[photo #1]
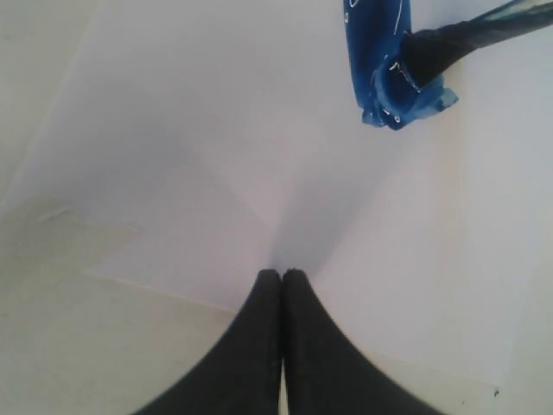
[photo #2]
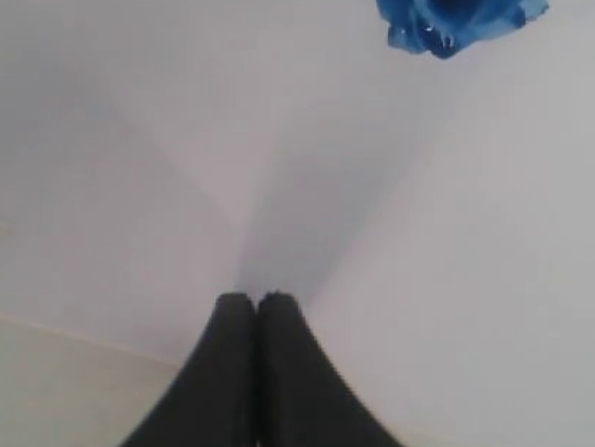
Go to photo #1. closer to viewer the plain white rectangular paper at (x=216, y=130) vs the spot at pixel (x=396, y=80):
the plain white rectangular paper at (x=216, y=130)
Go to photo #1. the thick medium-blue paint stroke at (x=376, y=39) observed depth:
14.8 centimeters
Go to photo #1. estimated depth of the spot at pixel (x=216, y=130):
12.0 centimeters
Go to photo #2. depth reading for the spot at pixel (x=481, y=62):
16.2 centimeters
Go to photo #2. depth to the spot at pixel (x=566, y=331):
18.7 centimeters
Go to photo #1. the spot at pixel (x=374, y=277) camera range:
15.1 centimeters
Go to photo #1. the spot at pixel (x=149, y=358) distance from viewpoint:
11.2 centimeters
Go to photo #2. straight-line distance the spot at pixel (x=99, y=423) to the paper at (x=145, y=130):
4.8 centimeters
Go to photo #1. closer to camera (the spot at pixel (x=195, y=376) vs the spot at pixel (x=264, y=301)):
the spot at pixel (x=195, y=376)
